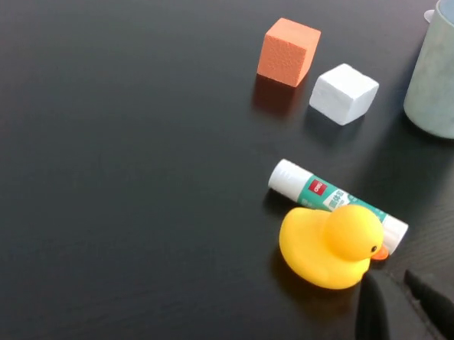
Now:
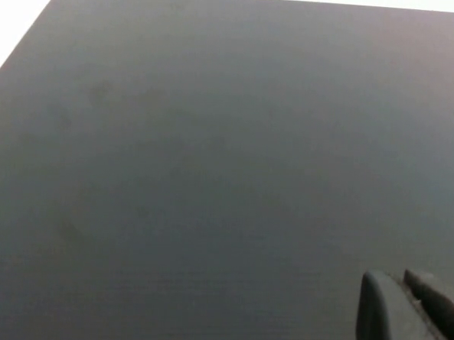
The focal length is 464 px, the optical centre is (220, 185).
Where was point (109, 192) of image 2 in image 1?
out of view
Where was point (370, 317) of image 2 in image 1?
on the gripper
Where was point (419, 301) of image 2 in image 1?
on the gripper
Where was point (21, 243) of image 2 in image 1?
out of view
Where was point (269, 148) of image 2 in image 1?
[20, 216]
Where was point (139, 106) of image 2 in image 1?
out of view
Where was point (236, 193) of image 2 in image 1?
out of view
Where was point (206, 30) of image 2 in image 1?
out of view
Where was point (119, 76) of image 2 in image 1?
out of view
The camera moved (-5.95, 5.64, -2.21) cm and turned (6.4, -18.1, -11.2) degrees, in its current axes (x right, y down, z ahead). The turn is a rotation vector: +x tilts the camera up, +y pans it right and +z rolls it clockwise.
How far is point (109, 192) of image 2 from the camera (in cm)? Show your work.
In image 1: out of view, so can't triangulate
Depth ≈ 26.3 cm
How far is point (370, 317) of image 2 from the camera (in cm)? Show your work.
In image 1: it moves with the camera, so can't triangulate
Depth ≈ 10.7 cm
